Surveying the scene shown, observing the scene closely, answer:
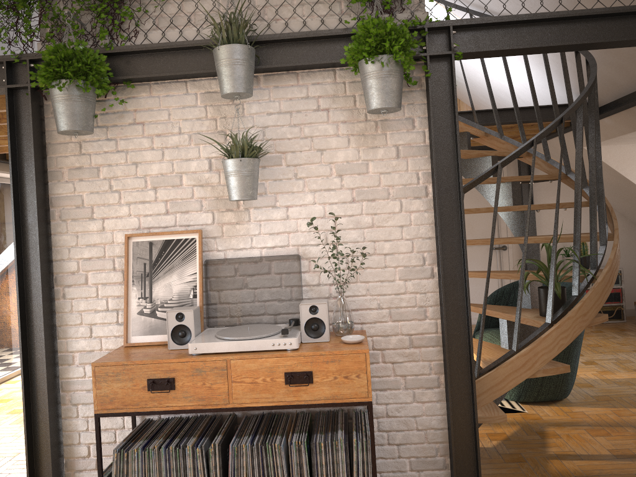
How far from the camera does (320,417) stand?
2.77m

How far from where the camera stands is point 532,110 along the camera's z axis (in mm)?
5236

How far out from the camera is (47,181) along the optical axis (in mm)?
3013

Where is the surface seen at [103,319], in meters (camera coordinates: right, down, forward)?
(-1.16, 0.56, 2.97)

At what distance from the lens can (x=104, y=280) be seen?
297cm

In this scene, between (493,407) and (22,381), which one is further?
(493,407)

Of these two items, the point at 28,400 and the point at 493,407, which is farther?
the point at 493,407

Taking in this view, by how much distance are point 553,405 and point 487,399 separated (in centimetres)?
165

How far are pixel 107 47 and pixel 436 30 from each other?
1.73 m

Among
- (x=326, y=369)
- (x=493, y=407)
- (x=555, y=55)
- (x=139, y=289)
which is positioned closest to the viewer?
(x=326, y=369)

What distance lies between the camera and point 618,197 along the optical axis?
6941 mm

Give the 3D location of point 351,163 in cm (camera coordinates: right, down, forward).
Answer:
(18, -28, 291)

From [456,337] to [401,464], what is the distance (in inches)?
28.9

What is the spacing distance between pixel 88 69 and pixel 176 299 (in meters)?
1.24

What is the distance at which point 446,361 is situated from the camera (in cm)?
279

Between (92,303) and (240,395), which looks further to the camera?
(92,303)

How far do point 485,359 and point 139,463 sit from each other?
1.99 meters

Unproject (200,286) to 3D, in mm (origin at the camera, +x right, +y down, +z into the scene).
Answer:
(-604, 369, 2837)

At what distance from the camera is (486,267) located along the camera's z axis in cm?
752

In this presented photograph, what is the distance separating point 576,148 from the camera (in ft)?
10.8

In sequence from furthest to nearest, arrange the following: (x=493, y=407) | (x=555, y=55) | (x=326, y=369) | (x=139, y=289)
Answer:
(x=555, y=55)
(x=493, y=407)
(x=139, y=289)
(x=326, y=369)

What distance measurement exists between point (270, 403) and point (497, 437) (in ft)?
6.67

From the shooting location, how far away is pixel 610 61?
435cm
